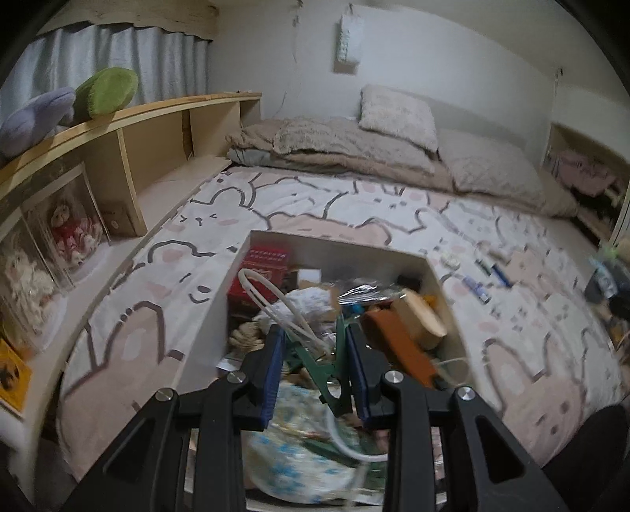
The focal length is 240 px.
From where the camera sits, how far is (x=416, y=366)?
204mm

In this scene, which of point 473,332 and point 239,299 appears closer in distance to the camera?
point 239,299

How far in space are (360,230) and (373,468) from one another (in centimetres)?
52.7

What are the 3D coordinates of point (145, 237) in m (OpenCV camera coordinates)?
(-0.369, -0.074, 0.438)

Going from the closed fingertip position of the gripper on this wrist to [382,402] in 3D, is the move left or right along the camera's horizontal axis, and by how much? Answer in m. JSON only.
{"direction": "right", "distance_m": 0.023}

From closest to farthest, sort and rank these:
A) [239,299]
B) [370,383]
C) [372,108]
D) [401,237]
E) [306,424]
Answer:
[370,383] → [306,424] → [239,299] → [401,237] → [372,108]

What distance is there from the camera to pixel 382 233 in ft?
1.951

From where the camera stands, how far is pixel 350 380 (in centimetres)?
9.4

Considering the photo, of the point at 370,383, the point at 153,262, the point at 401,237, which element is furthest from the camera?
the point at 401,237

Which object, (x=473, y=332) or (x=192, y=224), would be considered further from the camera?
(x=192, y=224)

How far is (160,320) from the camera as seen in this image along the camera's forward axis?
30.7cm

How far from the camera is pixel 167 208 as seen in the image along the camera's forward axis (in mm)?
539

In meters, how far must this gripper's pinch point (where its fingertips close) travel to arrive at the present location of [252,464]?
0.115

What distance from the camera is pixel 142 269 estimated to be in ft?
1.229

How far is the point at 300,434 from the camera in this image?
0.168 m

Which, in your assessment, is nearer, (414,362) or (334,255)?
(414,362)

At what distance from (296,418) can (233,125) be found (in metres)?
1.078

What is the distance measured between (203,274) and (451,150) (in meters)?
1.183

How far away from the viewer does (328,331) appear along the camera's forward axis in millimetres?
252

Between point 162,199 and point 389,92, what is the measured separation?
3.673ft

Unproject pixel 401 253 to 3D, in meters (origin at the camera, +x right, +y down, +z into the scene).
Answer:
(0.127, -0.025, 0.331)

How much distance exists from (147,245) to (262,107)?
3.604 feet

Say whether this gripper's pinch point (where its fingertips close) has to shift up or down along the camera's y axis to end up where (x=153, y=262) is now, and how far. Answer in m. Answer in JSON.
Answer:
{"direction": "up", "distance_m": 0.052}

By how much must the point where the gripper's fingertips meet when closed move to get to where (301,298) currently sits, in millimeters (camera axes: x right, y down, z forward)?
(-11, -6, 115)

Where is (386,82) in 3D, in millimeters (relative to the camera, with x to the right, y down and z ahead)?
(392, -1007, 960)

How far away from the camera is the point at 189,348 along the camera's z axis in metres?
0.172

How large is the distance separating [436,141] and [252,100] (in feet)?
3.231
